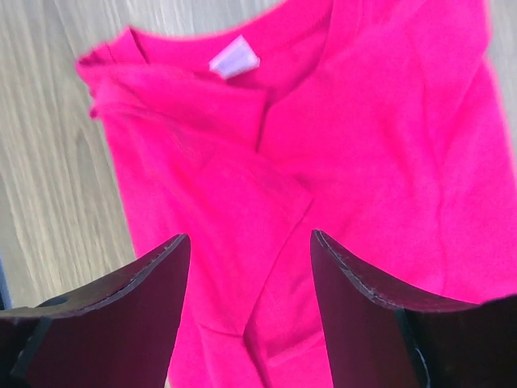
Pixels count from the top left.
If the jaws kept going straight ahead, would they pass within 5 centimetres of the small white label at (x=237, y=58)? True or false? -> True.
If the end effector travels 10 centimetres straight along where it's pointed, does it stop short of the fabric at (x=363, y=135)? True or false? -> False.
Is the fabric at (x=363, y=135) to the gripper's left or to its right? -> Right.
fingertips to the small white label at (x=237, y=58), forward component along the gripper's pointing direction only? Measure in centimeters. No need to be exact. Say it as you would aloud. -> Twelve centimetres.
